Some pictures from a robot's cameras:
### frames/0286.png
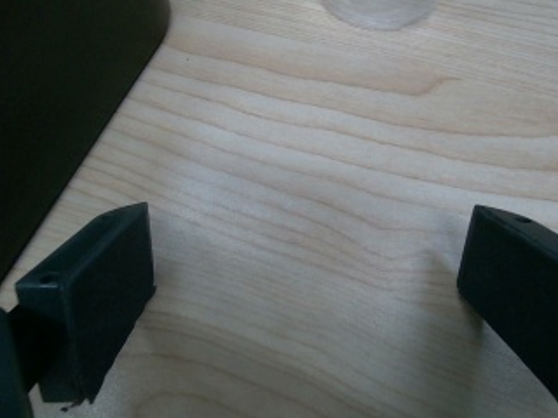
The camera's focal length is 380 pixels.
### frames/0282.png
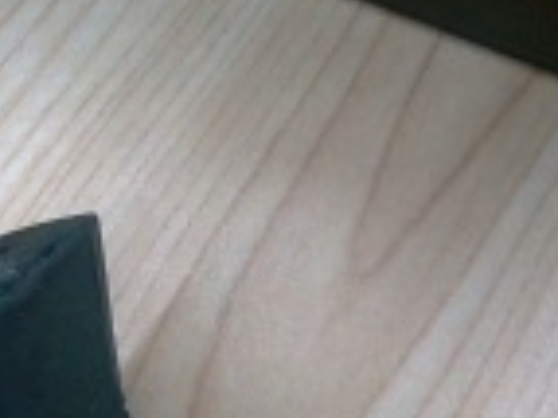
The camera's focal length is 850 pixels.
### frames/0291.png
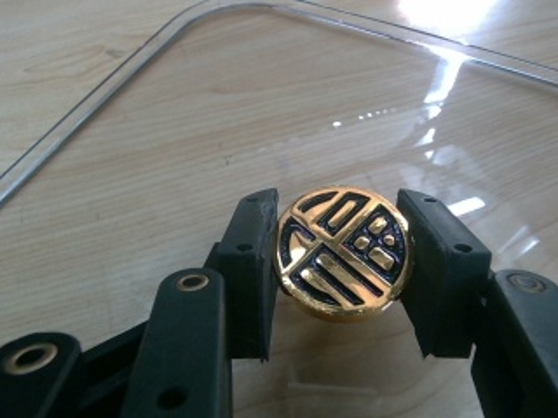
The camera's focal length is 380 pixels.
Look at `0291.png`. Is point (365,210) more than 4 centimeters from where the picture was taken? yep
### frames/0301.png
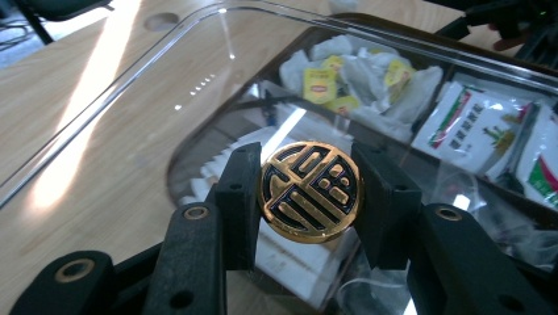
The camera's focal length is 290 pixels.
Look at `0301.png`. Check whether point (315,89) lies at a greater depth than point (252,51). nope
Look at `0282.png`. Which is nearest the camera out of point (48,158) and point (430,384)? point (430,384)
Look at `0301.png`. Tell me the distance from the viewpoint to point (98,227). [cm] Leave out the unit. 22.4
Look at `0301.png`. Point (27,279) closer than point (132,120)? yep
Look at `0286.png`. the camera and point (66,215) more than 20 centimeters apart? nope
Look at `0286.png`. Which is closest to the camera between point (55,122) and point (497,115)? point (55,122)
